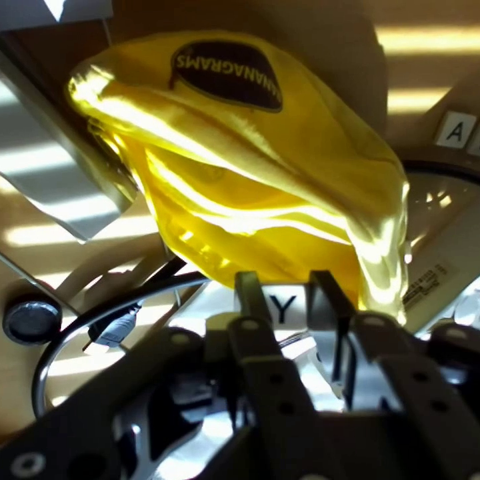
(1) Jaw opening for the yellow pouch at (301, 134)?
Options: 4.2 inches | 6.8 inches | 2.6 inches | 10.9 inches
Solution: 4.2 inches
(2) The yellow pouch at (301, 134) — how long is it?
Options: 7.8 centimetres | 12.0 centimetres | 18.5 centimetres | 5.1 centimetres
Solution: 18.5 centimetres
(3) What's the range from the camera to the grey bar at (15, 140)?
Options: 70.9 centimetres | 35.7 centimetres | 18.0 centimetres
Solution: 18.0 centimetres
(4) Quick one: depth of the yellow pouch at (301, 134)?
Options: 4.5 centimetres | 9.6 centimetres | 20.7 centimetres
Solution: 20.7 centimetres
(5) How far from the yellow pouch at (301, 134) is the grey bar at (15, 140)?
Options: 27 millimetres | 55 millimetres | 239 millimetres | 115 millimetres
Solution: 115 millimetres
